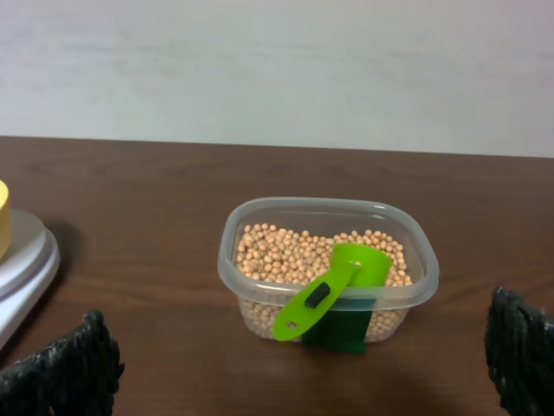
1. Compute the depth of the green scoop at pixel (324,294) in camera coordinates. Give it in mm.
226
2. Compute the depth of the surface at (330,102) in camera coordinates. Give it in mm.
575
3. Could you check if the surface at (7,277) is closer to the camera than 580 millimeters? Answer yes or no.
Yes
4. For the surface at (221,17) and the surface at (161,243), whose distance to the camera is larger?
surface at (221,17)
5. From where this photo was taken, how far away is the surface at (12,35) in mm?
531
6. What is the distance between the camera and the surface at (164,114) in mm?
590
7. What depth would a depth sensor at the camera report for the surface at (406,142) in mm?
609
